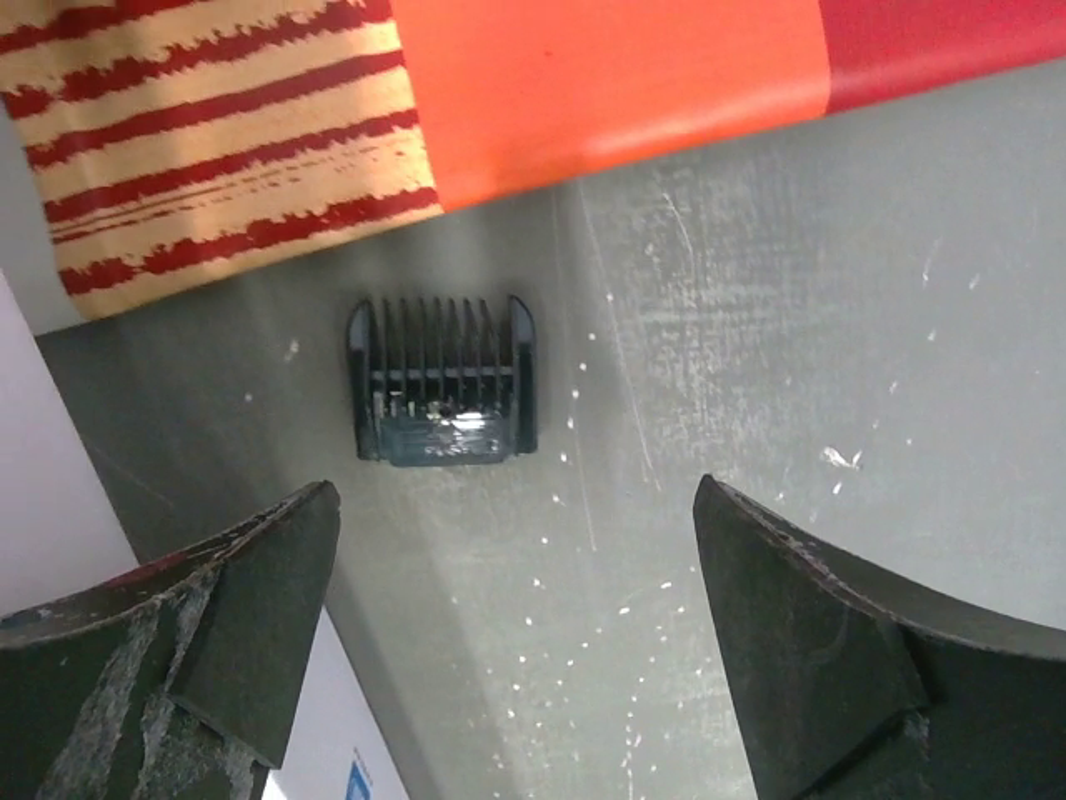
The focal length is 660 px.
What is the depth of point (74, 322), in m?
0.157
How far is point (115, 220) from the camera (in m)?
0.150
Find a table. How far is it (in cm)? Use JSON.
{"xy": [750, 334], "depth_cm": 18.1}
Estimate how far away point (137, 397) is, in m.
0.175
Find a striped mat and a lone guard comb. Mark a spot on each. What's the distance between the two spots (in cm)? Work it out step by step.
Striped mat: at (234, 134), depth ≈ 14.7 cm
Lone guard comb: at (442, 384), depth ≈ 16.9 cm
Difference in the image plane ≈ 7.2 cm
Depth difference = 16.9 − 14.7 = 2.2 cm
Distance = √(difference in the image plane² + depth difference²) = √(7.2² + 2.2²) = 7.5 cm
